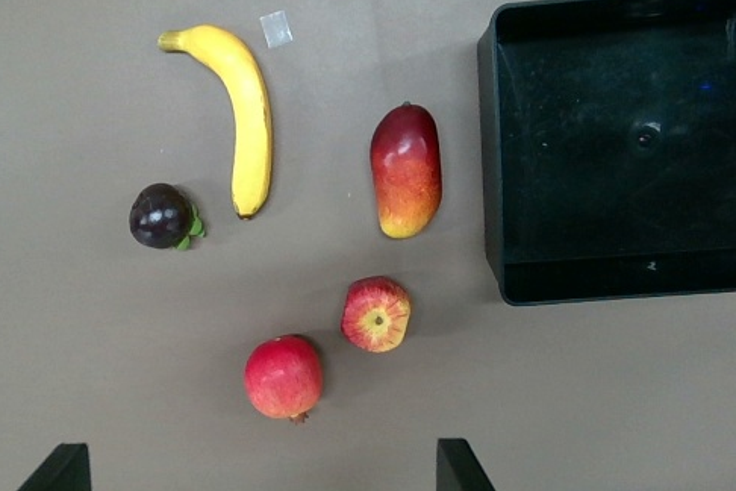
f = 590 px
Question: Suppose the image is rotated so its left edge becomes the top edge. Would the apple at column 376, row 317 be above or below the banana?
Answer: below

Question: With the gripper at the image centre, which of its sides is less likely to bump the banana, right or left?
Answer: right

